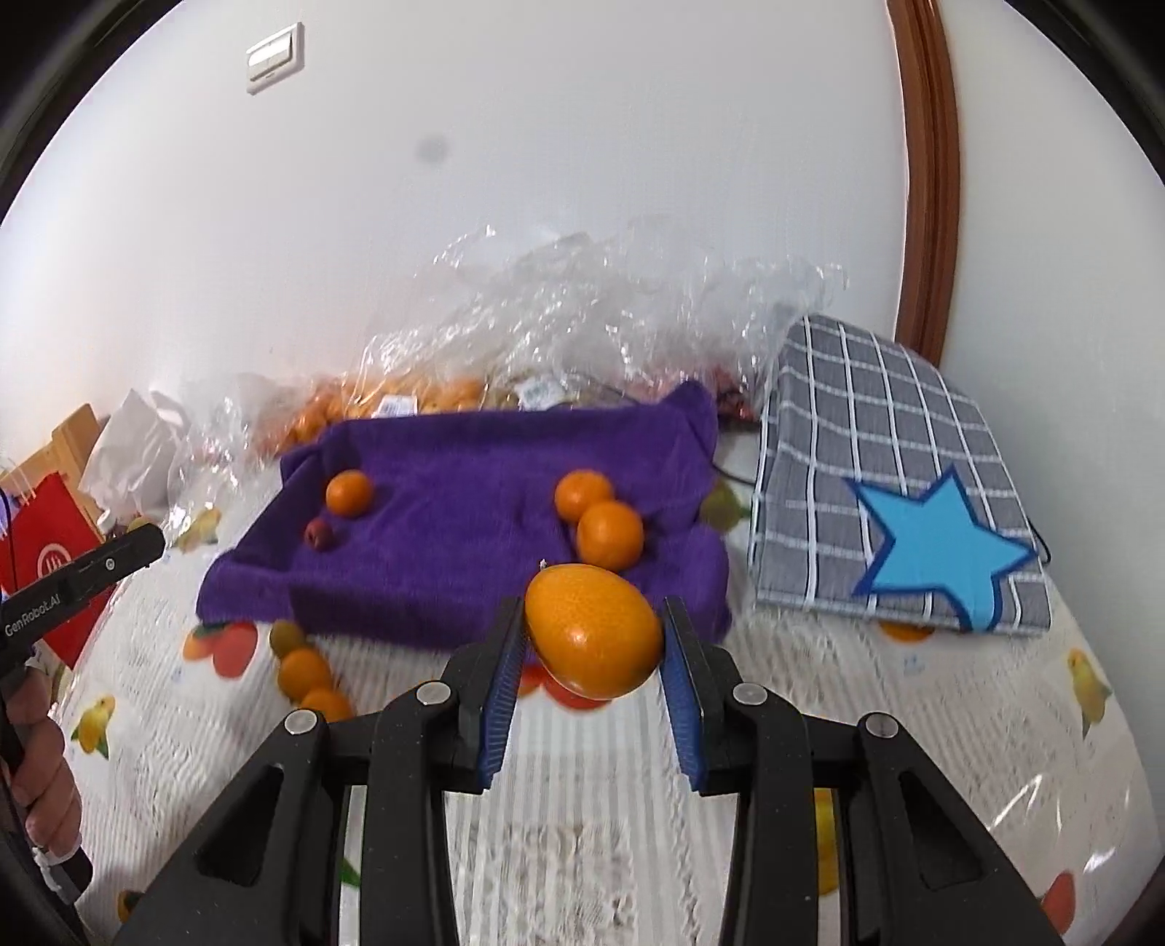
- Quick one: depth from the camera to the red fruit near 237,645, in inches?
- It's about 9.1 inches away.
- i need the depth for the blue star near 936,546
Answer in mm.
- 235 millimeters from the camera.
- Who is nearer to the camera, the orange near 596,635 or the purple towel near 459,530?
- The orange is nearer.
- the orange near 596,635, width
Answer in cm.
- About 2.9 centimeters across.
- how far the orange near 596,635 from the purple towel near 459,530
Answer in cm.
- Roughly 23.6 centimeters.
